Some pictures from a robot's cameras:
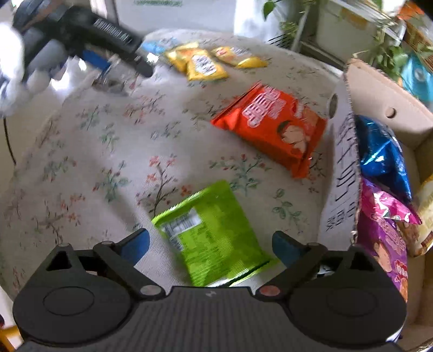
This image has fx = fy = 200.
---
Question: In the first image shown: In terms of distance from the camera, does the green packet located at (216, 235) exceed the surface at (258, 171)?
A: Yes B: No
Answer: B

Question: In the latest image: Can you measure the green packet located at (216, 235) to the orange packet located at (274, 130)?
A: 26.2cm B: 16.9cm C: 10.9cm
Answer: C

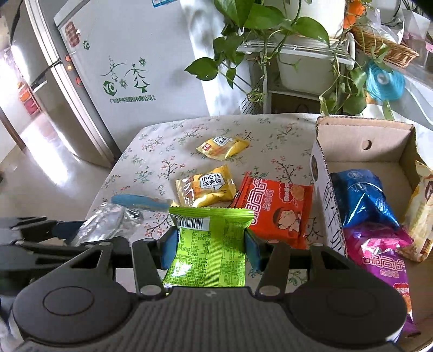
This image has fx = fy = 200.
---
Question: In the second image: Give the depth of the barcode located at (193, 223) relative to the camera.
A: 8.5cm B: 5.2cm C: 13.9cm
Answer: C

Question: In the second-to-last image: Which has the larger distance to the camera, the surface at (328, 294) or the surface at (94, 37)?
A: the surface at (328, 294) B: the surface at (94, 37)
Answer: B

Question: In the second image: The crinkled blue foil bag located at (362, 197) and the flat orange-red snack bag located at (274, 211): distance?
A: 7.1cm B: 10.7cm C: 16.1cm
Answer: B

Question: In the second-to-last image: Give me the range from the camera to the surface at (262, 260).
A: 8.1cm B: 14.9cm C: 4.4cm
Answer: B

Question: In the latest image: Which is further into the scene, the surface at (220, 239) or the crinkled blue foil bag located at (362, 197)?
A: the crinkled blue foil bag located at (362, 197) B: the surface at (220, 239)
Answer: A

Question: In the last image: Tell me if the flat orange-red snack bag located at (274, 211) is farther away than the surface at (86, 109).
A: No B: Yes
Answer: A

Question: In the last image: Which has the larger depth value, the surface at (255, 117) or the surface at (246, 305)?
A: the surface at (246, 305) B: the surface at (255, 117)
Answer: B

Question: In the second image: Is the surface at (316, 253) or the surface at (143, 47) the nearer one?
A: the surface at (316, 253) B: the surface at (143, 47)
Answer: A

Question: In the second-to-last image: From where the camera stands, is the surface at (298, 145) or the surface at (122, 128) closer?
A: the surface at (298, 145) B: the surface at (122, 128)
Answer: A

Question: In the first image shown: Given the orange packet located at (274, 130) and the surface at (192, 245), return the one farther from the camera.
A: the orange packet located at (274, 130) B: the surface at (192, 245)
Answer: A

